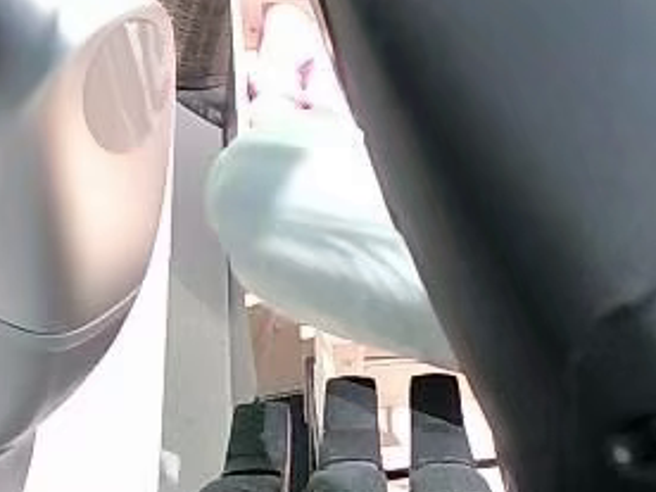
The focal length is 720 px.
- What distance separates point x=640, y=79 from the camera, in millimeters? Just the number.
= 61
- Range to point x=616, y=20, in millimeters? Just the number.
= 65
- What's the spatial distance between point x=585, y=29 and point x=497, y=103, in millimeters? Just the number.
= 11
- Report the depth value at point x=497, y=103. (in millimeters) Just the number.
= 64
- Range to point x=585, y=29, in millimeters? Just the number.
= 65
- At what distance from the camera does point x=642, y=89 appear, in millimeters? Just the number.
= 60
- How far away does point x=607, y=469 sit from the point where this was shot, in millimeters? Just the number.
= 51
